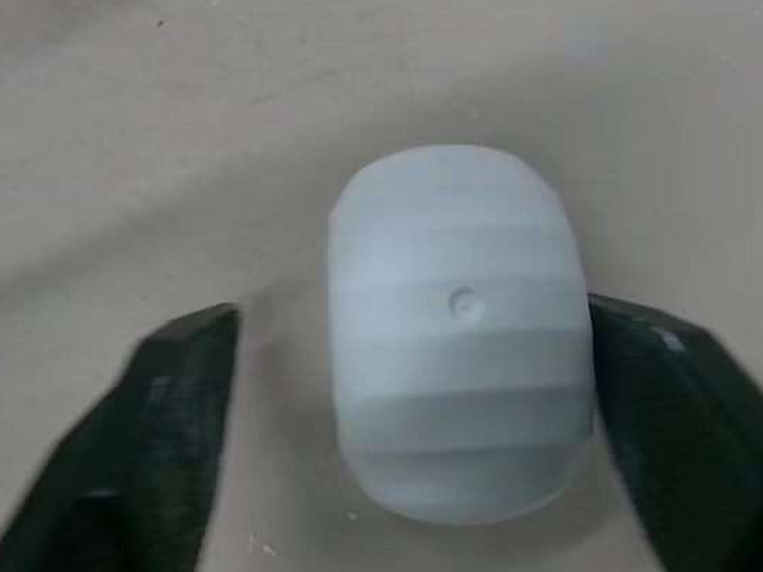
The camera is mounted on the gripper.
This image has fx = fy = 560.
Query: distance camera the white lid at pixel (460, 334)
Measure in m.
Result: 0.079 metres
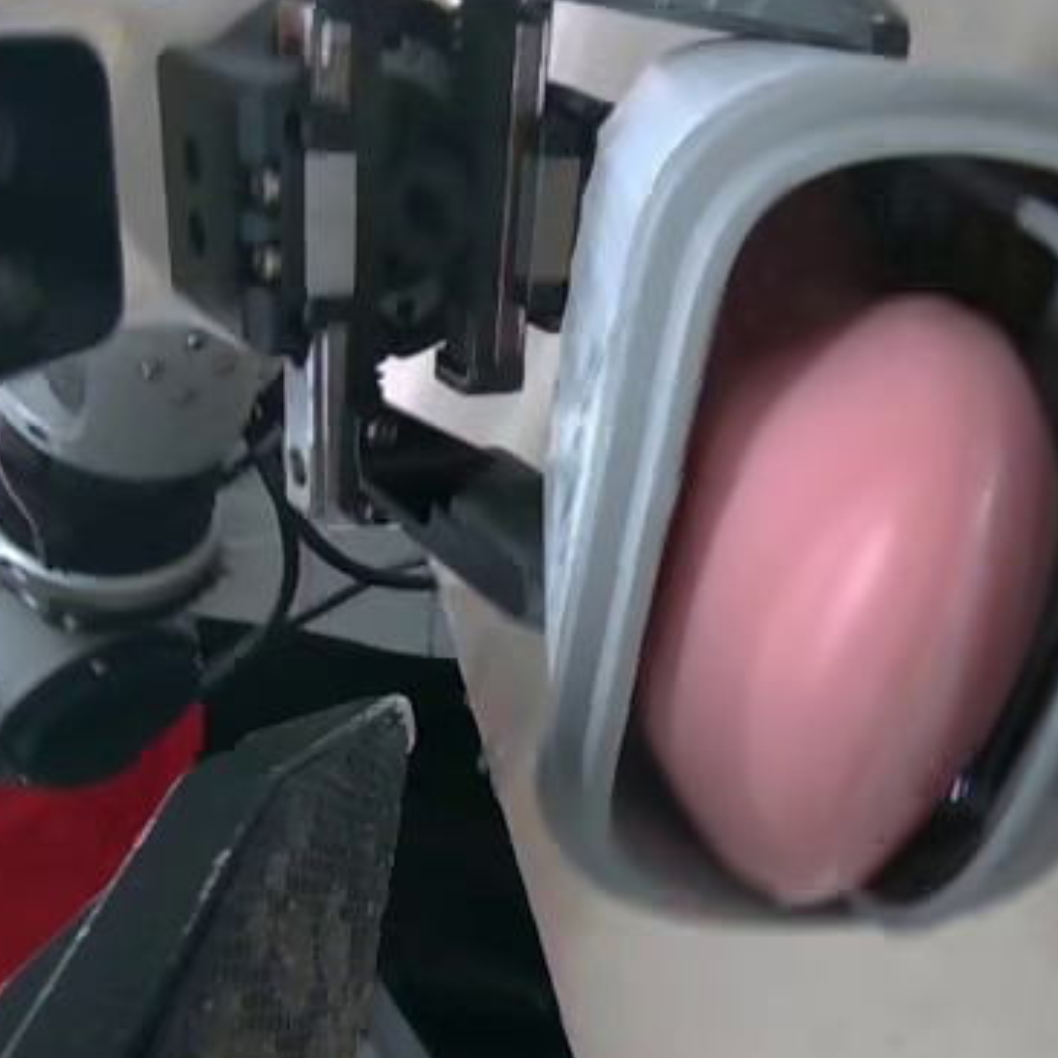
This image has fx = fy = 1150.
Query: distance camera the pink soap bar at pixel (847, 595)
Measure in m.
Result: 0.070 metres
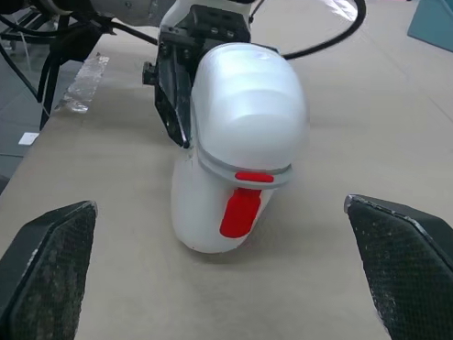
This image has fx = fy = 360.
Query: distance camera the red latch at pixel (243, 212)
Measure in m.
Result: 0.161 metres
